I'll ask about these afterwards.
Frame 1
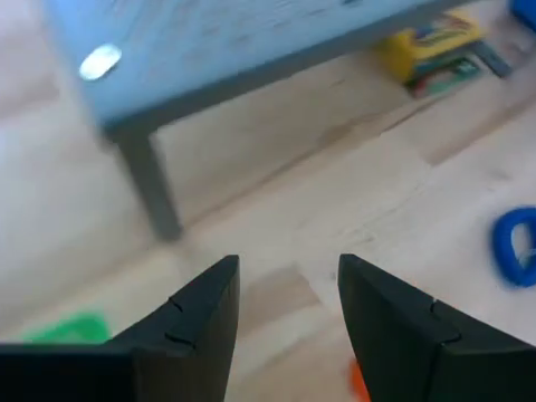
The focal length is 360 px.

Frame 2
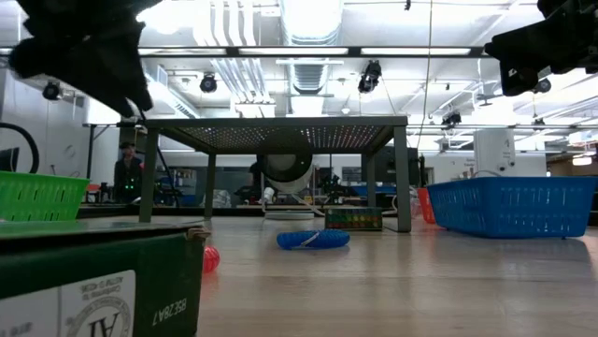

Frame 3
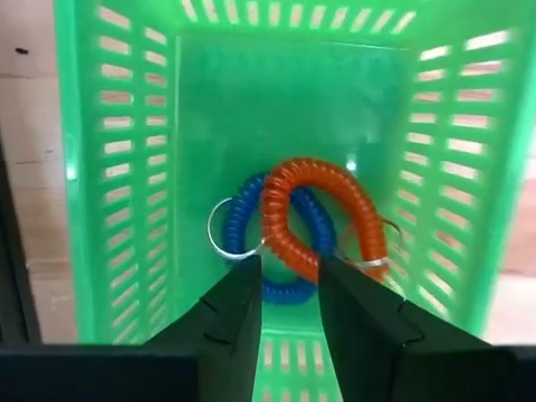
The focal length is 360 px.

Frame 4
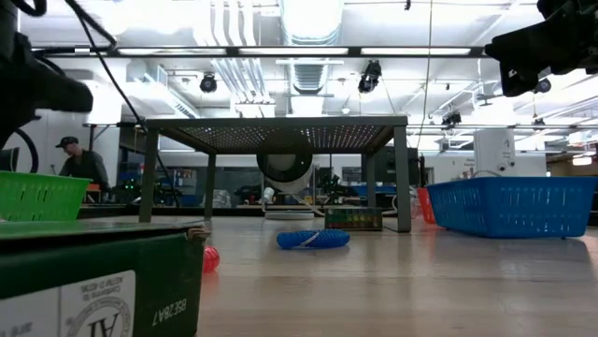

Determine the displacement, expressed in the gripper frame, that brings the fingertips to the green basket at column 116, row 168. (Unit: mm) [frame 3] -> Left: 54 mm, up: 28 mm and forward: 11 mm.
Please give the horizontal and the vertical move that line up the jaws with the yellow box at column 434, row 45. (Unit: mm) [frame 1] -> Right: 126 mm and up: 77 mm.
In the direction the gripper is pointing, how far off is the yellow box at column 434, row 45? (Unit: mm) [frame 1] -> Around 209 mm.
